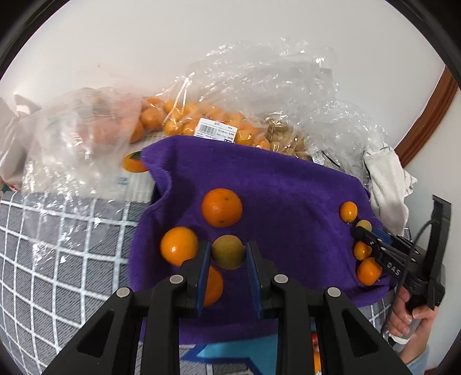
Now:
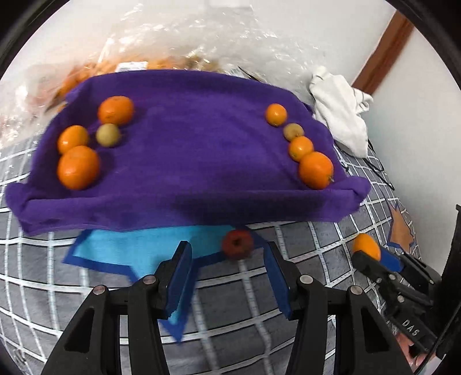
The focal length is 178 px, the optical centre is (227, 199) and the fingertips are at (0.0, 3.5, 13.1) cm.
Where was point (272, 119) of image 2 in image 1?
[345, 217]
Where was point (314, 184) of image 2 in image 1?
[366, 283]
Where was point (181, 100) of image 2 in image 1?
[272, 189]
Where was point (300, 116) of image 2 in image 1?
[364, 207]
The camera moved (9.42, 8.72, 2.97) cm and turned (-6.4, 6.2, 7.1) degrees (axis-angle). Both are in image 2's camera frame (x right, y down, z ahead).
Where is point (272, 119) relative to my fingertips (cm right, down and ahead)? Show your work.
Match in image 1: (345, 217)
Lens distortion: too large to triangulate
Depth ≈ 21.7 cm
Right of the camera ≈ 6.0 cm
Down from the camera ≈ -10.8 cm
Offset = (right, down, depth) - fingertips = (6.0, -10.8, 21.7) - (0.0, 3.5, 13.1) = (6.0, -14.3, 8.6) cm
Between the fingers? no
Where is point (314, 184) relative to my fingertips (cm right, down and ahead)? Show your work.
Match in image 1: (366, 283)
Lens distortion: too large to triangulate
Depth ≈ 17.2 cm
Right of the camera ≈ 9.3 cm
Down from the camera ≈ -1.7 cm
Offset = (right, down, depth) - fingertips = (9.3, -1.7, 17.2) - (0.0, 3.5, 13.1) = (9.3, -5.2, 4.1) cm
Between the fingers? no
